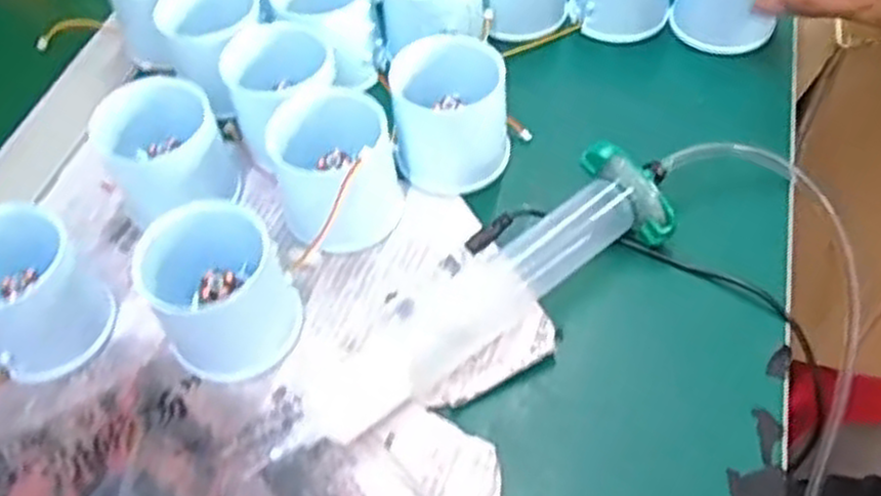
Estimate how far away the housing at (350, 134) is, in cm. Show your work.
Endpoints: (332, 86), (332, 253)
True span ≈ 7.4 cm
Span in pixels = 253 − 86 = 167 px
Focal length ≈ 800 px
Distance from the camera = focal length × true span / span in pixels = 800 × 7.4 / 167 = 35.4 cm
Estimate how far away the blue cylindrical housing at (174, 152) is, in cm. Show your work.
Endpoints: (130, 82), (192, 201)
True span ≈ 6.2 cm
Span in pixels = √((192 − 130)² + (201 − 82)²) = 134 px
Distance from the camera = focal length × true span / span in pixels = 800 × 6.2 / 134 = 37.0 cm
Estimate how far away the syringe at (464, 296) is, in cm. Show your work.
Endpoints: (299, 434), (655, 187)
True span ≈ 17.5 cm
Span in pixels = √((655 − 299)² + (434 − 187)²) = 433 px
Distance from the camera = focal length × true span / span in pixels = 800 × 17.5 / 433 = 32.3 cm
